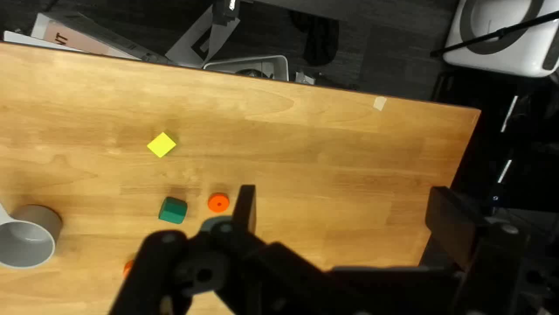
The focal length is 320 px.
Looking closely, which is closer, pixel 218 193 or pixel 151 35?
pixel 218 193

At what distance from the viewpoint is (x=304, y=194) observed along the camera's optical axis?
2.121 ft

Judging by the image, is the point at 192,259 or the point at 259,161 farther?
the point at 259,161

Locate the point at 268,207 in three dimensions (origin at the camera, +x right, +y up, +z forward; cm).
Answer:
(-2.4, -9.6, 63.6)

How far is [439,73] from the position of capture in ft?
4.80

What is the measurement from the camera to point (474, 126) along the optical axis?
69.4cm

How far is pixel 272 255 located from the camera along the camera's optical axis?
93 millimetres

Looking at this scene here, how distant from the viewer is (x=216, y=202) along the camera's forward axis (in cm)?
57.6

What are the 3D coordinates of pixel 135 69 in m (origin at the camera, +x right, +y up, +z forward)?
(-0.217, 0.133, 0.476)

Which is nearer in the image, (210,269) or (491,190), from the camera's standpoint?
(210,269)

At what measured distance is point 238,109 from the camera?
542 millimetres

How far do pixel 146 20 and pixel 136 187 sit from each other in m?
0.79

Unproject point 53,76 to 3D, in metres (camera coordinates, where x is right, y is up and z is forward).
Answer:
(-0.321, 0.117, 0.452)

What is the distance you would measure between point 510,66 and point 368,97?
82.1 centimetres

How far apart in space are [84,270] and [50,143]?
245 millimetres

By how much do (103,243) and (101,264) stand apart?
1.86 inches

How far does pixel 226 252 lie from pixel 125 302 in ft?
0.11

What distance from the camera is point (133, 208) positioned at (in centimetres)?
56.1

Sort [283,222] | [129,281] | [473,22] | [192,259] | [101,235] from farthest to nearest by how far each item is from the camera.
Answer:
1. [473,22]
2. [283,222]
3. [101,235]
4. [192,259]
5. [129,281]

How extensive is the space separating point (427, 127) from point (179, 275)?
0.66 meters

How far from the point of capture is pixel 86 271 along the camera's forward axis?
0.58m

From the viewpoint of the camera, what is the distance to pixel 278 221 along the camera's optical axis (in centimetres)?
65.5

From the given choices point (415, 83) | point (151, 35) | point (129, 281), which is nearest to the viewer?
point (129, 281)
